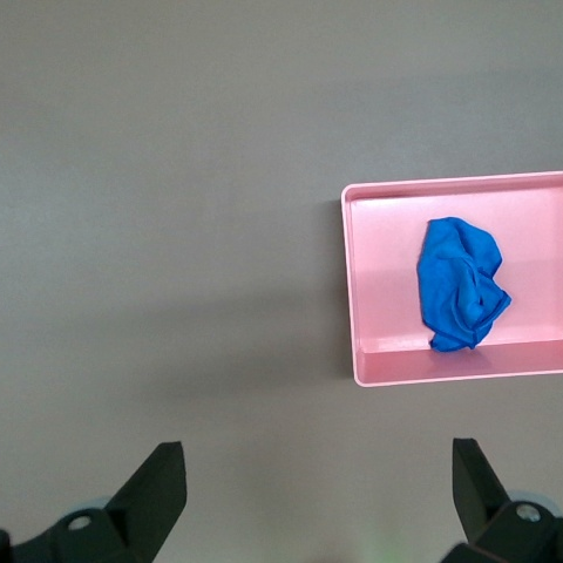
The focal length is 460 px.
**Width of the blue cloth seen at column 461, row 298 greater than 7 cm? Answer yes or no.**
yes

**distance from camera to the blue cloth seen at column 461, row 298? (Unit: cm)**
Its depth is about 58.4 cm.

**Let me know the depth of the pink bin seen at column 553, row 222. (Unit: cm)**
I'd say 60.9 cm.

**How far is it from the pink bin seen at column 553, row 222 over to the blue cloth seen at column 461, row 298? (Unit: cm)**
Roughly 16.7 cm.

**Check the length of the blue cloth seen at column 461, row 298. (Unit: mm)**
173 mm or so.

